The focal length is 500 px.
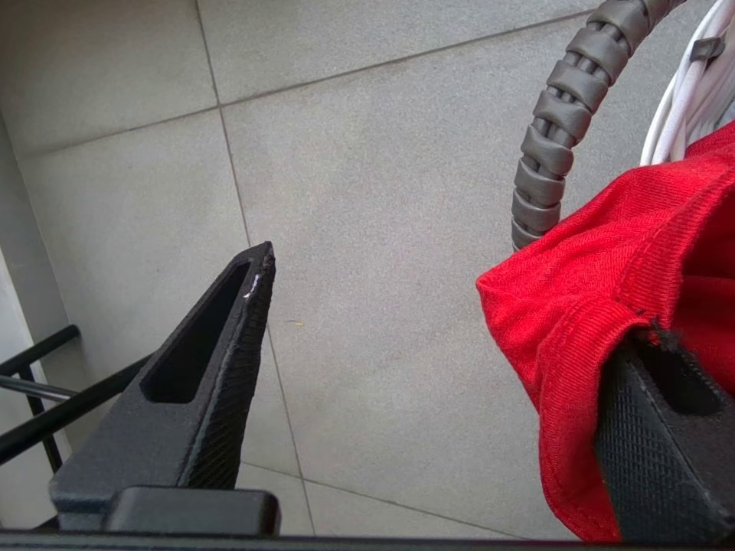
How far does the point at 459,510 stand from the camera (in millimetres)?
680

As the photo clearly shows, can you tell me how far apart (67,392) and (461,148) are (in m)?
0.683

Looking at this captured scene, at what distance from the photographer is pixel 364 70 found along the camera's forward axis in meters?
0.562

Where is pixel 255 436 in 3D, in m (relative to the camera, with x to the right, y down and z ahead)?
(-0.190, 0.272, 0.851)

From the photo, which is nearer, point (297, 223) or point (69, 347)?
point (297, 223)

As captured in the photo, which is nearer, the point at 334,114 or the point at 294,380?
the point at 334,114

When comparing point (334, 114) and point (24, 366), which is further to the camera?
point (24, 366)

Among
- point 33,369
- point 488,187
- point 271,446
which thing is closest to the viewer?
point 488,187

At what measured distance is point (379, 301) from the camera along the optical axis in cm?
64.4

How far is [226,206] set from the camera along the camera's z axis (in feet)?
2.385

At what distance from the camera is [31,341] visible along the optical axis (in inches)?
40.00

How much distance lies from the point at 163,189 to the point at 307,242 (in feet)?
0.898

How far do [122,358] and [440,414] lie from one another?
0.674m

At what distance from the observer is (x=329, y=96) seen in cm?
59.3

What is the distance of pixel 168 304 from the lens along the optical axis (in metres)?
0.863

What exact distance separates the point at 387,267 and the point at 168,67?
1.359ft

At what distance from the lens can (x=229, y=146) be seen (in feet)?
2.264

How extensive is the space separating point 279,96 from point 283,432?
51.4cm

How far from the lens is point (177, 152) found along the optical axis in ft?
2.430

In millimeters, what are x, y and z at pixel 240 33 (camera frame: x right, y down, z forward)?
(-158, -300, 625)

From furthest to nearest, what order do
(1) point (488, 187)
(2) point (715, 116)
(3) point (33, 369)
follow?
(3) point (33, 369)
(1) point (488, 187)
(2) point (715, 116)

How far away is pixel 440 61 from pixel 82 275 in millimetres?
801

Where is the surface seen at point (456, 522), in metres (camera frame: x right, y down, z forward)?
(0.123, 0.340, 0.689)
